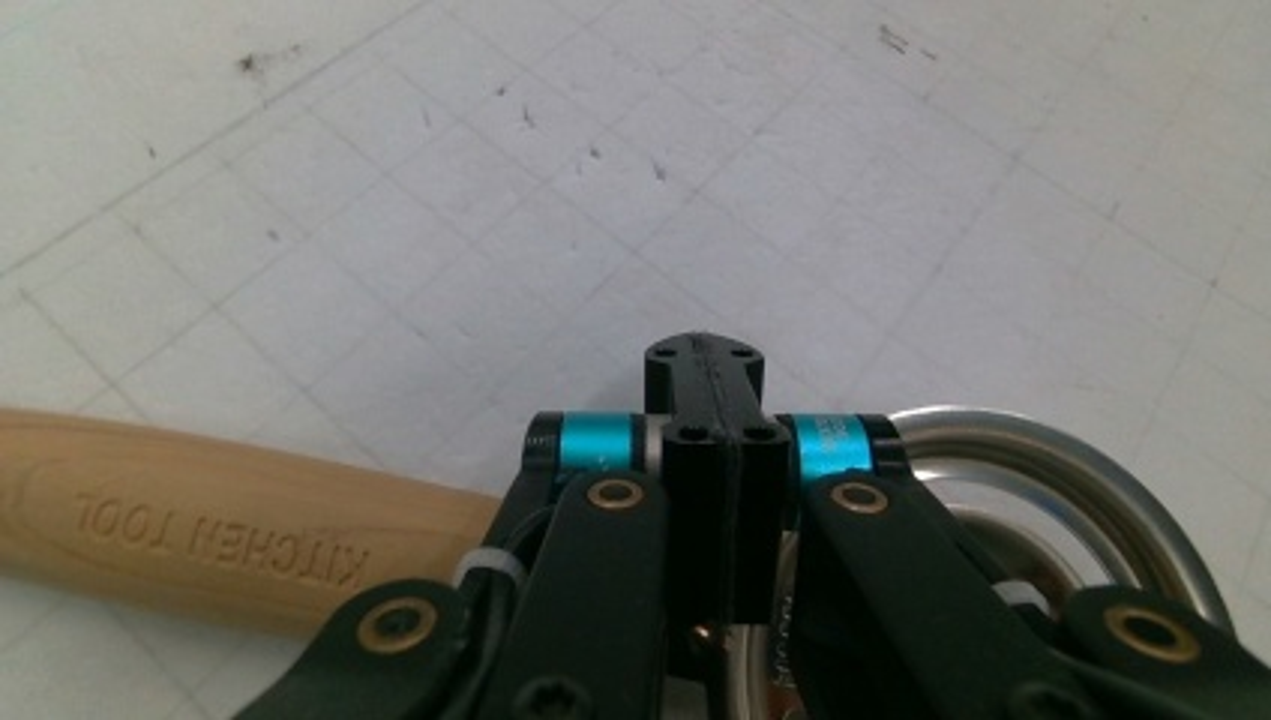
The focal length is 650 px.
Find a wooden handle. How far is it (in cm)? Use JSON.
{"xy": [217, 532], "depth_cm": 7.8}
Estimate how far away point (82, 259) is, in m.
0.12
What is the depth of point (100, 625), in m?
0.09
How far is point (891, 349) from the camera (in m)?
0.12
